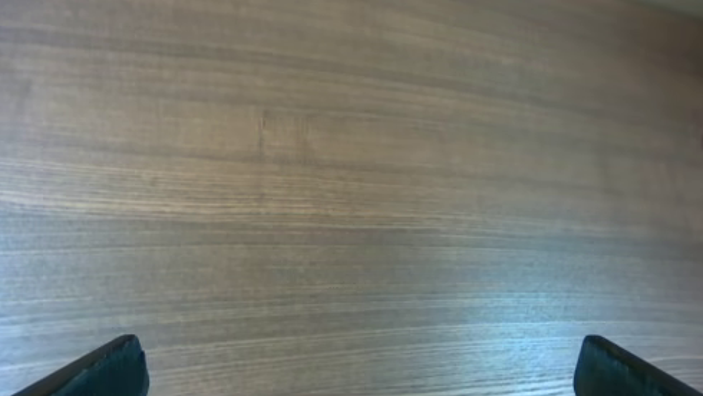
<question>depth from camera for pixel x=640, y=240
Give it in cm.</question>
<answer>47.2 centimetres.</answer>
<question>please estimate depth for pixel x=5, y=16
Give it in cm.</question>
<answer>34.6 centimetres, roughly.</answer>
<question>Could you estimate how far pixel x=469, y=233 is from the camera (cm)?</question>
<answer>40.4 centimetres.</answer>
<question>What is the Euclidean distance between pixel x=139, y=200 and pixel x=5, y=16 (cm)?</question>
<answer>I'd say 17.6 centimetres.</answer>
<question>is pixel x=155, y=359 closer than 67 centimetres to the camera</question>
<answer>yes</answer>
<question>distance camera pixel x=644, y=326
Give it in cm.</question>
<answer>Roughly 42.6 centimetres.</answer>
